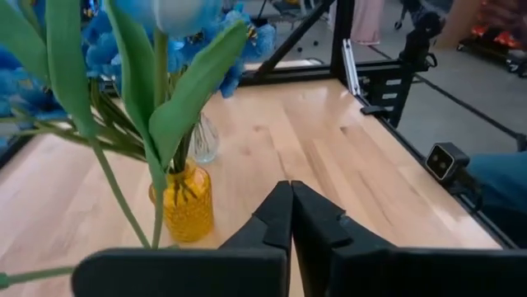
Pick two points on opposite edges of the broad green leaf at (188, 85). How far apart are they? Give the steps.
Actual size ~ 1.2 cm
Opposite edges: (179, 79), (207, 97)
Size in the image = sqrt((207 - 179)**2 + (97 - 79)**2) = 33 px
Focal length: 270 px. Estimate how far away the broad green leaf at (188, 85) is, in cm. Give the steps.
Depth = focal length * actual size / size in the image = 270 * 1.2 / 33 = 9.8 cm
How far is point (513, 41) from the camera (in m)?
3.013
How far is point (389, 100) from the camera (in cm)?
81.5
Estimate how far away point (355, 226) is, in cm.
6.8
